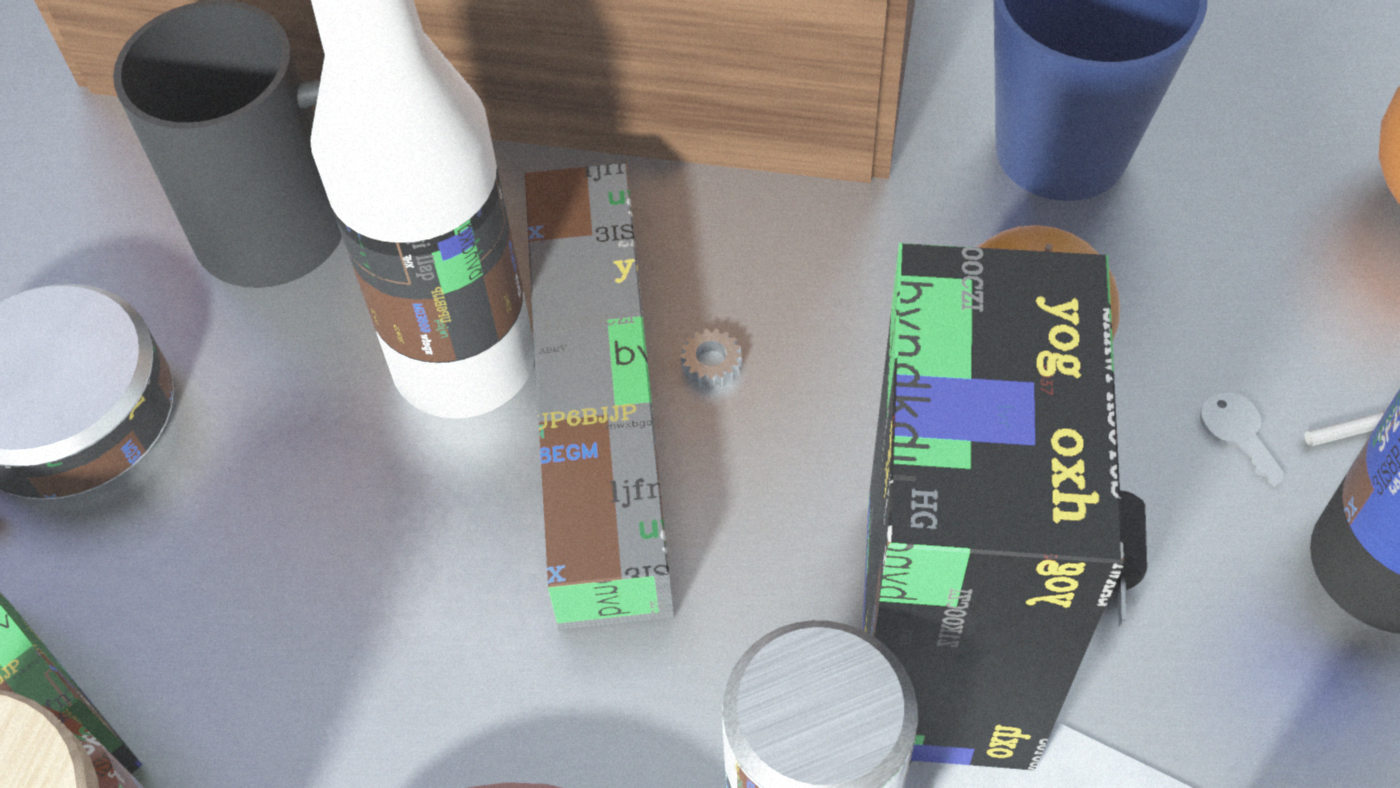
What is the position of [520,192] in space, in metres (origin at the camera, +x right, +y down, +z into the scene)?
(-0.080, -0.089, 0.705)

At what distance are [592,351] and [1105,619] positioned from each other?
217mm

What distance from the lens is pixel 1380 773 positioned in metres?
0.552

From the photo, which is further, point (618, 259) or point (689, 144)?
point (689, 144)

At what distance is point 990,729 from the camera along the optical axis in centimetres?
52.5

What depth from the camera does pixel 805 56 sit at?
0.643 metres

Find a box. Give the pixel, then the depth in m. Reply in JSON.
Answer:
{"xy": [993, 492], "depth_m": 0.430}

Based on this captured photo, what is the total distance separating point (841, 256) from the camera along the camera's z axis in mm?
680

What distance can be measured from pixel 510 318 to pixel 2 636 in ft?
0.690

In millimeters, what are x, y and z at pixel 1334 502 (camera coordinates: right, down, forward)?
(230, 39, 576)

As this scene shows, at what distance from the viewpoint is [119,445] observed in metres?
0.617

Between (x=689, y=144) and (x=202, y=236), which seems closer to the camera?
(x=202, y=236)

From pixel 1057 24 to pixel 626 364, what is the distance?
0.248 metres

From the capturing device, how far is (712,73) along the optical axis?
2.167ft

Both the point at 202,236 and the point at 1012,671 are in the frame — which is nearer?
the point at 1012,671

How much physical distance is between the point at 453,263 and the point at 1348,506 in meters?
0.326

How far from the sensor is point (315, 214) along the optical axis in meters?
0.665

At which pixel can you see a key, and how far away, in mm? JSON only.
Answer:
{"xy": [1240, 431], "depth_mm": 624}

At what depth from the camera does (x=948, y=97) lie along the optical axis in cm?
72.7
